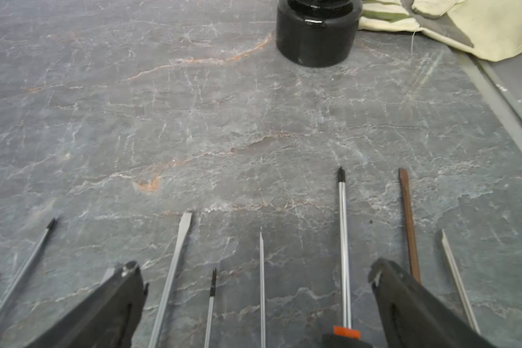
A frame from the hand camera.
**Question:** Up or down, and how much, to bring the fingers in line with the screwdriver at (344, 347) in the wrist camera picture?
**Answer:** Down by 0.046 m.

